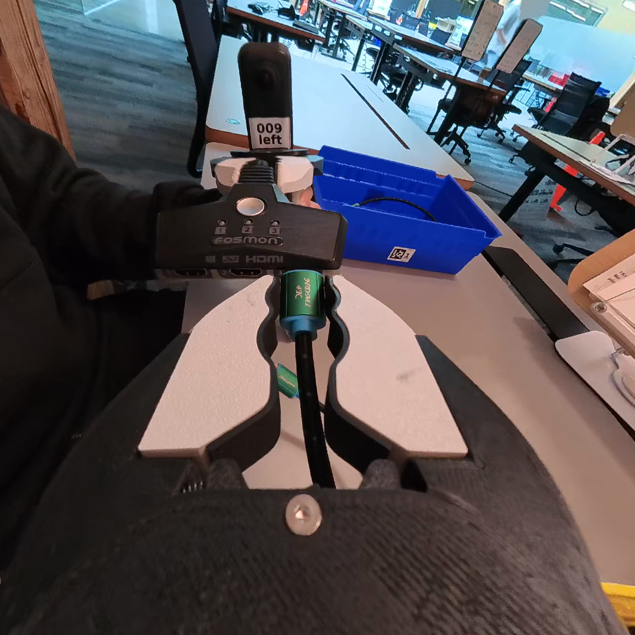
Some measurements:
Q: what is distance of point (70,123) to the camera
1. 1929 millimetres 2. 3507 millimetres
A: 1
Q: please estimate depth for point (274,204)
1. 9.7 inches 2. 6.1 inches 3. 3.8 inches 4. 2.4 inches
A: 2
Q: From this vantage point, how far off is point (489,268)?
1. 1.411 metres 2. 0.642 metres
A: 2
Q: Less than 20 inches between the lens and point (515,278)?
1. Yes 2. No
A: 2
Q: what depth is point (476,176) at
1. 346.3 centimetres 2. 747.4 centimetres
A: 1
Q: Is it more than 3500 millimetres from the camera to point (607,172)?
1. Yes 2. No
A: 2
